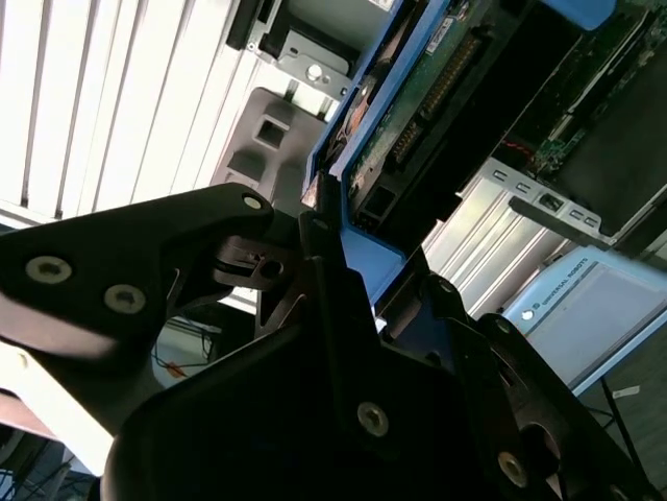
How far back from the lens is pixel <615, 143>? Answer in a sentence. In this image, the depth of pixel <615, 143> is roughly 39.7 centimetres.
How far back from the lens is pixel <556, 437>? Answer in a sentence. In this image, the depth of pixel <556, 437> is roughly 9.5 centimetres.
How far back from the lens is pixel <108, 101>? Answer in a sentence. In this image, the depth of pixel <108, 101> is roughly 43.4 centimetres.
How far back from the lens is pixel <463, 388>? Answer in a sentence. In this image, the depth of pixel <463, 388> is roughly 8.3 centimetres.
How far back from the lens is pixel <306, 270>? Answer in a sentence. In this image, the depth of pixel <306, 270> is roughly 9.6 centimetres.
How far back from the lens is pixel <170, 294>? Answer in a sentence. In this image, the depth of pixel <170, 294> is roughly 9.2 centimetres.
